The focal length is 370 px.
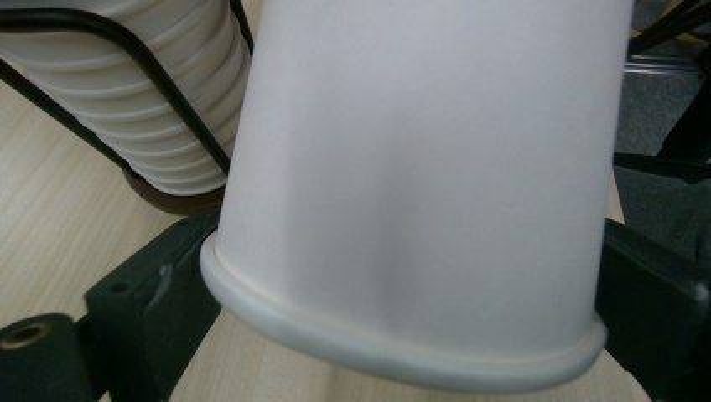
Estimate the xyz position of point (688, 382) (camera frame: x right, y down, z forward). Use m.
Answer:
(0.053, 0.029, 0.058)

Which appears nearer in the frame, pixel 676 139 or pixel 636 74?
pixel 676 139

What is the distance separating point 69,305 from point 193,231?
176mm

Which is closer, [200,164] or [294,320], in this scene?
[294,320]

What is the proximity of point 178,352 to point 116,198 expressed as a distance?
7.80 inches

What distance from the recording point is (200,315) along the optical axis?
0.075 m

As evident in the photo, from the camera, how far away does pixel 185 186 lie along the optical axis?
0.203 metres

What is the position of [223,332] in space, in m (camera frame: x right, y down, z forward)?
(-0.068, 0.068, 0.187)

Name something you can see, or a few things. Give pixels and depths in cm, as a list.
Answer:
- white paper cup [420, 186]: 5.6 cm

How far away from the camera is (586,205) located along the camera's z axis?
61 mm

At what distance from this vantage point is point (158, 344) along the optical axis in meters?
0.062

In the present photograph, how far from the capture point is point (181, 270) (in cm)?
6.8

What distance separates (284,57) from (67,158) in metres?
0.254

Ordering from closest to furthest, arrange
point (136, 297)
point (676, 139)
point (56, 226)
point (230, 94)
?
1. point (136, 297)
2. point (230, 94)
3. point (56, 226)
4. point (676, 139)

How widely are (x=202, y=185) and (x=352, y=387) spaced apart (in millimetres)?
134

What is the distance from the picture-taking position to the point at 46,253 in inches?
8.23

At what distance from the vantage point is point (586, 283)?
6.3 cm

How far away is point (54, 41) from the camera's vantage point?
0.383 ft
